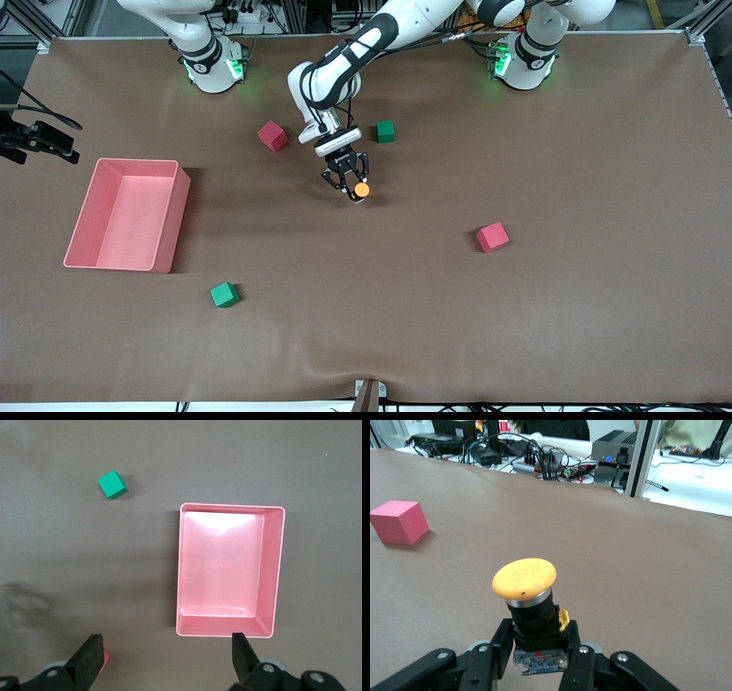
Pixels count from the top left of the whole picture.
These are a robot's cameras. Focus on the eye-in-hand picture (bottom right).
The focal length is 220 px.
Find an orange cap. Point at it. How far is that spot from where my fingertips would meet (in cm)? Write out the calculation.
Where the fingertips would meet: at (539, 640), depth ≈ 16.4 cm
Orange cap: at (524, 578), depth ≈ 12.6 cm
Ahead = object depth - fingertip depth = 12.6 - 16.4 = -3.8 cm
Right of the fingertips ≈ -0.6 cm
Down from the fingertips ≈ -5.0 cm
Total distance = sqrt(ahead^2 + right^2 + down^2) = sqrt((-3.8)^2 + (-0.6)^2 + (-5.0)^2) = 6.3 cm
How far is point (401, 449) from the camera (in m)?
1.031
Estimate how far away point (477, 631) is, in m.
0.259
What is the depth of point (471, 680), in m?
0.085
